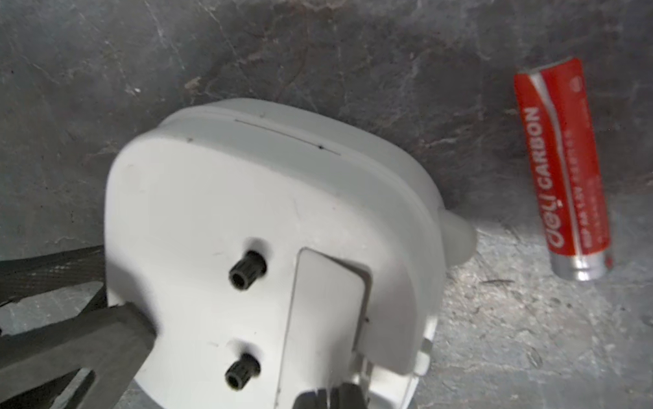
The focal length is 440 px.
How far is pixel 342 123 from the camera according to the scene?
12.5 cm

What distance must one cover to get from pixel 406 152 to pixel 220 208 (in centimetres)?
5.2

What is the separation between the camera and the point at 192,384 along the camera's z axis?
13.0 centimetres

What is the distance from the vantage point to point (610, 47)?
95 millimetres

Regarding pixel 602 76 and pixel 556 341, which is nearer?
pixel 602 76

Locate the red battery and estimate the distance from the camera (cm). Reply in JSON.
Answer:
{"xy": [565, 177], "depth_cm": 9.6}

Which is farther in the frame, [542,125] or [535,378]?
[535,378]

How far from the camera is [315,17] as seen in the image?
117mm

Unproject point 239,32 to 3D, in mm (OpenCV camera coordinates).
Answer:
(-26, -48, 127)

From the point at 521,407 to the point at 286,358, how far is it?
77 mm

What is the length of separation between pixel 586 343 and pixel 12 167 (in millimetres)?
224

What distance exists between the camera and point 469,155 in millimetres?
115

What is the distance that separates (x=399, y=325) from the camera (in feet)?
0.325

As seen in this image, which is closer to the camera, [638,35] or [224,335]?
[638,35]

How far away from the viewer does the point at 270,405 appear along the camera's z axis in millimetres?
122

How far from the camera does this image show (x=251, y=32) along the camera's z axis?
0.411 ft

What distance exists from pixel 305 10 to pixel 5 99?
0.455 ft

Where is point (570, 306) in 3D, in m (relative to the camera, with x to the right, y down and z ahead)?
(0.066, 0.025, 0.119)
